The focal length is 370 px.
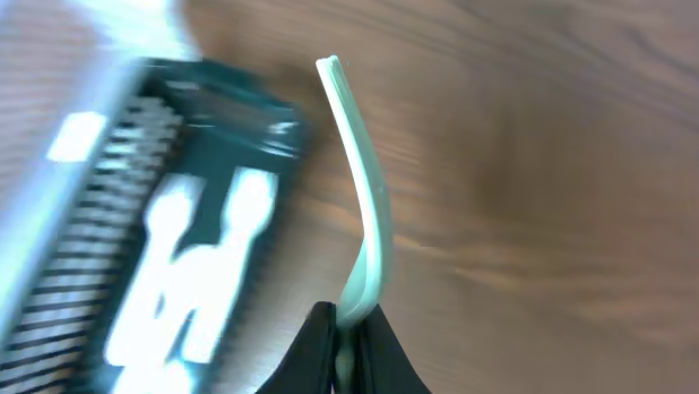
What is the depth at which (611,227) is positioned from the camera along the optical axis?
32.3cm

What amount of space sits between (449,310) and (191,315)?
0.212 meters

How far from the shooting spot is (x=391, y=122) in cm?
33.7

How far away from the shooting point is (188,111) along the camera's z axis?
30.2 centimetres

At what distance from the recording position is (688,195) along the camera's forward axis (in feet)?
1.084

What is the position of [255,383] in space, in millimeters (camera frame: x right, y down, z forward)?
(-76, 150, 293)

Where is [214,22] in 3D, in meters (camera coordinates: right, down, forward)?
(-0.131, -0.169, 0.351)

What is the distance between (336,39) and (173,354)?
311mm

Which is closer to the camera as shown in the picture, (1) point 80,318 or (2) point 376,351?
(2) point 376,351

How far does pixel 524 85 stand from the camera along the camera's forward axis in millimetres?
346

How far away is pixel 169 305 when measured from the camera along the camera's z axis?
11.63 inches

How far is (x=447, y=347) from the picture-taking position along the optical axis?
302mm

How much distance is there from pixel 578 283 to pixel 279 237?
0.846 ft

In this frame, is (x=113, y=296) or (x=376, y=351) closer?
(x=376, y=351)

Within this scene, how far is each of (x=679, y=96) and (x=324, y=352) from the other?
0.438 m

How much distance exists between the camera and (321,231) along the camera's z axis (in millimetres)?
317

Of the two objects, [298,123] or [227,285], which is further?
[227,285]

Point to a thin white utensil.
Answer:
(368, 197)
